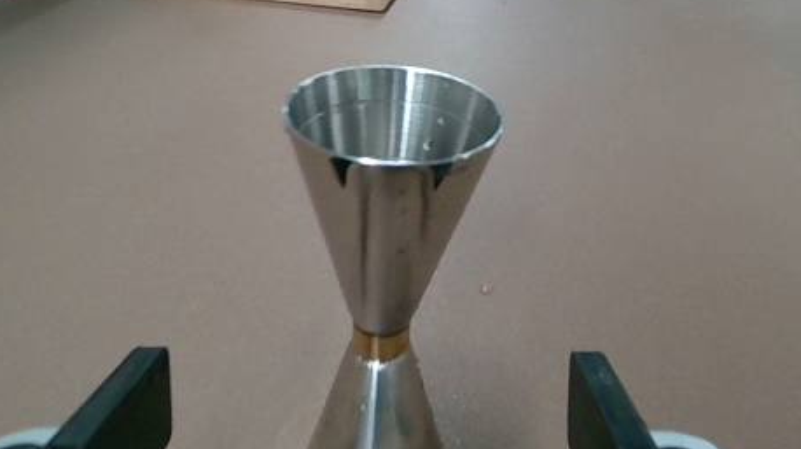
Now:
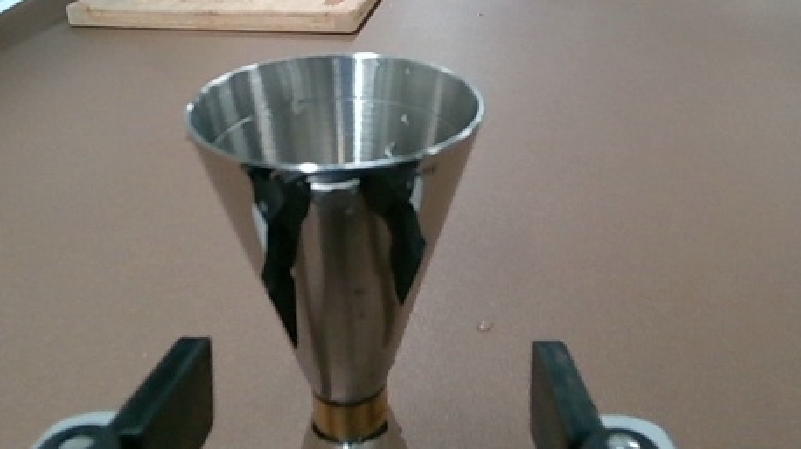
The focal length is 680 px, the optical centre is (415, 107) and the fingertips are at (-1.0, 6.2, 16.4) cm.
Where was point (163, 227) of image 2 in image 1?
[209, 183]
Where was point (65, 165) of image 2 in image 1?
[120, 118]
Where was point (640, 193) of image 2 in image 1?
[637, 184]
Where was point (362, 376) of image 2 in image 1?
[394, 316]
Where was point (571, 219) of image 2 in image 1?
[570, 203]
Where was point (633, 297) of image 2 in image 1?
[619, 277]
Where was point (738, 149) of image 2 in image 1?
[732, 150]
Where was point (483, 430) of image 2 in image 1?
[479, 372]
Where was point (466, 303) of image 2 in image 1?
[472, 268]
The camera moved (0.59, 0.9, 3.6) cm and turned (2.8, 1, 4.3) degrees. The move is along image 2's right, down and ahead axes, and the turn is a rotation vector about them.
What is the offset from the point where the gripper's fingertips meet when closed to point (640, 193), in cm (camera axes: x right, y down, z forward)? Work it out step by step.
Match in image 1: (637, 184)
Lens distortion: small, but the parallax is too slight for a reliable depth
Depth ≈ 30.6 cm
Right of the camera = (x - centre x) · depth / focal length = (640 - 415) · 30.6 / 680 = 10.1 cm
Down from the camera = (y - centre y) · depth / focal length = (193 - 107) · 30.6 / 680 = 3.9 cm
Offset = (right, down, depth) - fingertips = (10.1, 3.9, 30.6) - (-1.0, 6.2, 16.4) = (11.1, -2.3, 14.2) cm
Between the fingers? no
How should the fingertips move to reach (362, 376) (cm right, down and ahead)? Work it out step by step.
Match in image 1: (394, 316)
Lens distortion: small
Without the rotation = (394, 316) rotated by (-2.8, -1, -4.3) degrees = (399, 355)
Disparity in x = 399 - 362 = 37 px
Pixels from centre = 399 - 415 = -16 px
Depth = (focal length · move right - pixels from centre · move ahead) / disparity = (680 · 0.59 - (-16) · 3.6) / 37 = (401.2 - (-57.6)) / 37 = 458.8 / 37 = 12.4 cm
Right of the camera = (x - centre x) · depth / focal length = (362 - 415) · 12.4 / 680 = -1.0 cm
Down from the camera = (y - centre y) · depth / focal length = (376 - 107) · 12.4 / 680 = 4.9 cm
Offset = (right, down, depth) - fingertips = (-1.0, 4.9, 12.4) - (-1.0, 6.2, 16.4) = (0.0, -1.3, -4.0) cm
Between the fingers? maybe
